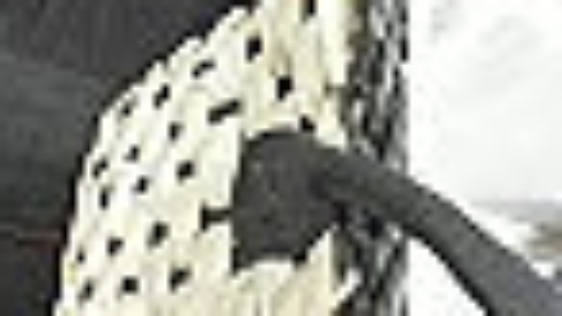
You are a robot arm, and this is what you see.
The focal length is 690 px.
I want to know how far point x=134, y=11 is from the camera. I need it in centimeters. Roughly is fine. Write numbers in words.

Ninety centimetres.

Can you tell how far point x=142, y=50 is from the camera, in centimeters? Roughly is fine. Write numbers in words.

Ninety centimetres.

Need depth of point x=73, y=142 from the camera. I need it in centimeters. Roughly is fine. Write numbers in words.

Eighty-four centimetres.

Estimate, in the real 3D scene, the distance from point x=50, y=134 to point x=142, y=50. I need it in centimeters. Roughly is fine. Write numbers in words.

Fifteen centimetres.

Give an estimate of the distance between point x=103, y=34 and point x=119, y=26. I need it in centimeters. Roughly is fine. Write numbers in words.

Two centimetres.

